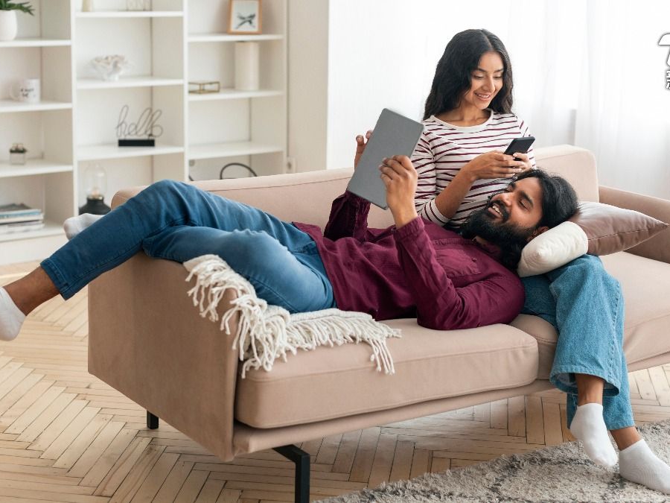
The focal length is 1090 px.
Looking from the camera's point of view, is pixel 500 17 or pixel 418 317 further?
pixel 500 17

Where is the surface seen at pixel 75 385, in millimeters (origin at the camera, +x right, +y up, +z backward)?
(-829, -428, -3503)

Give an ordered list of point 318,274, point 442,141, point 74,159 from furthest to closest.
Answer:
point 74,159 → point 442,141 → point 318,274

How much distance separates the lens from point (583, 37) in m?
4.95

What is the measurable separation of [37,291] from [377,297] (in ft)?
2.77

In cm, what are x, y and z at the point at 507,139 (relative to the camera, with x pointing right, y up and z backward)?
(55, 36, -349)

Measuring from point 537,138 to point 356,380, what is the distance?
2991 millimetres

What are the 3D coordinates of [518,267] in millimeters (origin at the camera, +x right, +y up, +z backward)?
(503, -45, -2972)

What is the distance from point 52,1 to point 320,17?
1.25 metres

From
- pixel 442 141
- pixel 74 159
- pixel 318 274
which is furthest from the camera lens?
pixel 74 159

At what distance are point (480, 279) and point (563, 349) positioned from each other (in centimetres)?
30

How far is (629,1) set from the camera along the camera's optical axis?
466 cm

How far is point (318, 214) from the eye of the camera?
129 inches

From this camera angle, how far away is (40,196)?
526 cm

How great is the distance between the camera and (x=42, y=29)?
5048 millimetres

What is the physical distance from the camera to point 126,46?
17.5 ft

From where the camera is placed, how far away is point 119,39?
5.31 metres

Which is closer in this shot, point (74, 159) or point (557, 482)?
point (557, 482)

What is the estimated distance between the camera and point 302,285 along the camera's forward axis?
2.60 meters

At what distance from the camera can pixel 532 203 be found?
301 cm

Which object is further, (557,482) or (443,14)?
(443,14)

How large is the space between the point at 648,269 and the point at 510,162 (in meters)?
0.60

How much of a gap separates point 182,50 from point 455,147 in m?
2.21
